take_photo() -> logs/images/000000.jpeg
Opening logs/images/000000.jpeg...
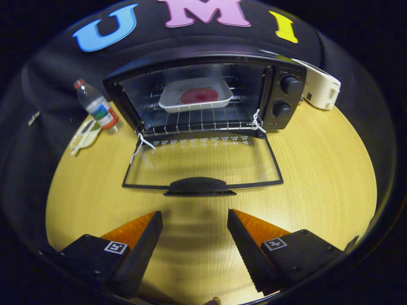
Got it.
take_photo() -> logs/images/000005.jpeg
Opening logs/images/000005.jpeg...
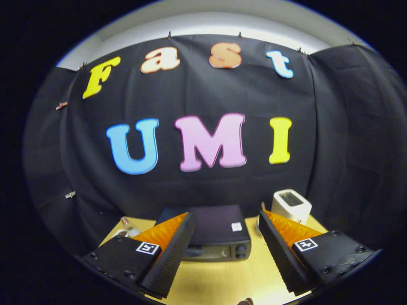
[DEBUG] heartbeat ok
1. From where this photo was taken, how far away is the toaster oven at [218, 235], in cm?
About 29.7 centimetres.
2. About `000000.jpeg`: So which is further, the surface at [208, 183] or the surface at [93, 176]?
The surface at [93, 176], I'd say.
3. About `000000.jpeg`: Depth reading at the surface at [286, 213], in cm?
The surface at [286, 213] sits about 17.3 centimetres away.
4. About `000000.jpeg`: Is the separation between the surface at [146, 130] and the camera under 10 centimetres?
no
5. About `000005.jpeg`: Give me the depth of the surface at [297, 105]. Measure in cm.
Close to 59.6 centimetres.
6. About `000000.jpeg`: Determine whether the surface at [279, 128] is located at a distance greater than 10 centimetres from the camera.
yes
